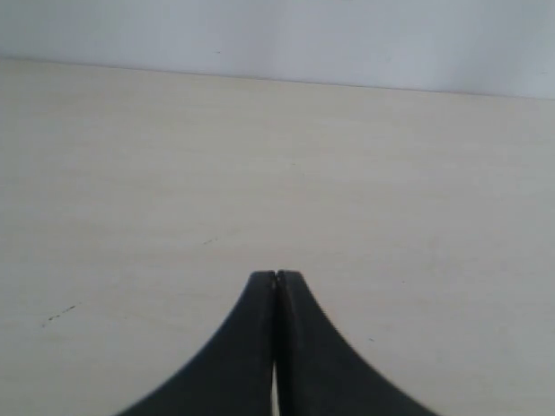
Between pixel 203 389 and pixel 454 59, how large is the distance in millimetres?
687

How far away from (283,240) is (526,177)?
31.0cm

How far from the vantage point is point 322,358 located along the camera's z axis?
7.8cm

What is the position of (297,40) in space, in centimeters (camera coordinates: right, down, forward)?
(2.8, -23.5, 61.0)

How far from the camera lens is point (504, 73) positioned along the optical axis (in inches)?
26.38

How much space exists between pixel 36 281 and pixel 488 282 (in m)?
0.36

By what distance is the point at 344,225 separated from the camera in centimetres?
41.3

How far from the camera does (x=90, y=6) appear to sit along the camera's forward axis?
559 millimetres

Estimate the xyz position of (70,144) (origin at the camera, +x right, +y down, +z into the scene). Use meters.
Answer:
(-0.221, -0.068, 0.473)

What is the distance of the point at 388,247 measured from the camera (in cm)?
39.6

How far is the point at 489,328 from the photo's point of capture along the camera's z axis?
13.26 inches

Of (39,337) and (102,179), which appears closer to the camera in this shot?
(39,337)

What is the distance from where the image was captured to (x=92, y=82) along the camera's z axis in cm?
58.9

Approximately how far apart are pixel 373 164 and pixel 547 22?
0.37m

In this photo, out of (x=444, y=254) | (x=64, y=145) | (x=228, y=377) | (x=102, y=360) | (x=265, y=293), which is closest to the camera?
(x=228, y=377)

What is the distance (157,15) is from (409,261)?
445 mm

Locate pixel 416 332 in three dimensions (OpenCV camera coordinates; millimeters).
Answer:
(101, 90, 328)

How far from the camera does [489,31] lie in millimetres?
622

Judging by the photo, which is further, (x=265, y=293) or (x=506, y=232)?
(x=506, y=232)

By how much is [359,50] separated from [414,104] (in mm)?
112

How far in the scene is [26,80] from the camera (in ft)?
1.90

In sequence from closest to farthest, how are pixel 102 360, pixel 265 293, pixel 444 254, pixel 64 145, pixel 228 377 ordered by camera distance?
pixel 228 377, pixel 265 293, pixel 102 360, pixel 444 254, pixel 64 145

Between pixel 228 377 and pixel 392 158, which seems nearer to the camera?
pixel 228 377
